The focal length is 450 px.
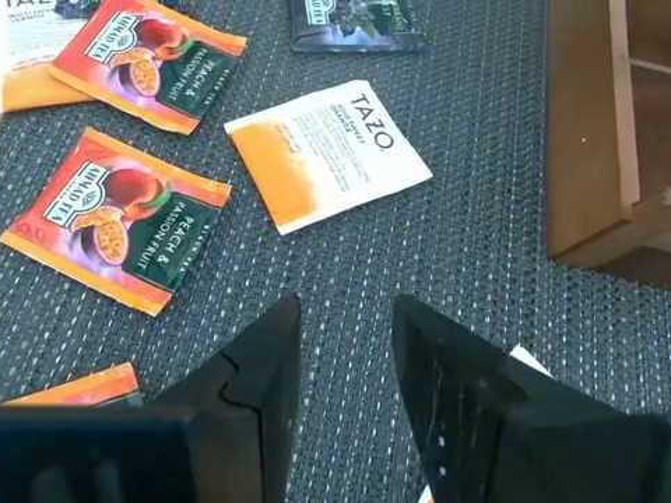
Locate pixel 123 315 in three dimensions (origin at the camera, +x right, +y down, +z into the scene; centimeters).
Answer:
(-8.5, 2.5, 17.7)

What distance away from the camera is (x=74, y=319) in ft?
0.560

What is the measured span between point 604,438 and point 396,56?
9.77 inches

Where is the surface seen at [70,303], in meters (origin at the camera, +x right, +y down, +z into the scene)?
(-0.105, 0.021, 0.173)

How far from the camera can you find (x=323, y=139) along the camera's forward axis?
22.6 centimetres

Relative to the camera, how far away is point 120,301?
0.570 feet

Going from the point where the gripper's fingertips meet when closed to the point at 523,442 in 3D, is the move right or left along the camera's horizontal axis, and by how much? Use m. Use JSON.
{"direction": "right", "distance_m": 0.021}

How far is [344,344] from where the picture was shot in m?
0.188

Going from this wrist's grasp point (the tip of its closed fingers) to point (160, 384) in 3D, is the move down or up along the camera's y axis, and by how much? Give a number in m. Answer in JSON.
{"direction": "down", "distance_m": 0.033}

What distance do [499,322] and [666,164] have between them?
130 millimetres

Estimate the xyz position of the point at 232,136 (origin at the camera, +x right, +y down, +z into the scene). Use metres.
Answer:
(-0.050, -0.056, 0.217)

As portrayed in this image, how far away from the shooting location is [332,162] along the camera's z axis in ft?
0.728

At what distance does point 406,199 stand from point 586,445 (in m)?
0.180

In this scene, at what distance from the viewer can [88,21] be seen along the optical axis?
22.4cm

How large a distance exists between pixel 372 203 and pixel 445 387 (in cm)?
14.7

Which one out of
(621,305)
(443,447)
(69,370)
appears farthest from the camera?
(621,305)

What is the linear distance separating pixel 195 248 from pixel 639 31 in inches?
11.11

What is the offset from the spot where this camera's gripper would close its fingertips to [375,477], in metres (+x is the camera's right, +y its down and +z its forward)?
(0.013, 0.065, 0.061)

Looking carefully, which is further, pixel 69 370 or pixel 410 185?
pixel 410 185

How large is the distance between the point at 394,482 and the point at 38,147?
0.682 ft

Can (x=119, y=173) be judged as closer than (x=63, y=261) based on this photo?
No

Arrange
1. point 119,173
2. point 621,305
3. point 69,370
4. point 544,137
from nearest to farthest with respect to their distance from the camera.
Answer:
point 69,370 < point 119,173 < point 621,305 < point 544,137

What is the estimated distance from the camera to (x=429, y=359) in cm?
8.4

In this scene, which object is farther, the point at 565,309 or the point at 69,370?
the point at 565,309

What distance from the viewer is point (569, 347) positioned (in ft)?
0.684

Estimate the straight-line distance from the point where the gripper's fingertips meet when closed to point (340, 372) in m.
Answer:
0.080

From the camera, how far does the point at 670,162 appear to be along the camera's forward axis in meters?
0.246
